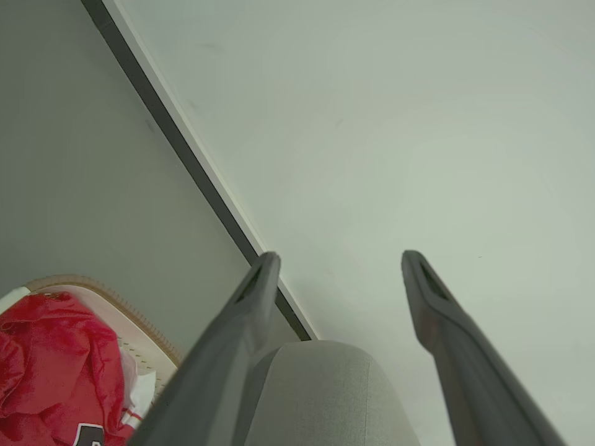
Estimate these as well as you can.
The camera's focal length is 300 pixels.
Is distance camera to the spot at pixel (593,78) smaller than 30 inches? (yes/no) Yes
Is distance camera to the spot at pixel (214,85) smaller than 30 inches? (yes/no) Yes
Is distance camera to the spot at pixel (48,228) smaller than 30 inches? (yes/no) Yes
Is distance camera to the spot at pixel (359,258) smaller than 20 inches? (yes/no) No
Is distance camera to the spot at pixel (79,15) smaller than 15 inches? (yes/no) No
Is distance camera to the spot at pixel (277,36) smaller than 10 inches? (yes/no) No
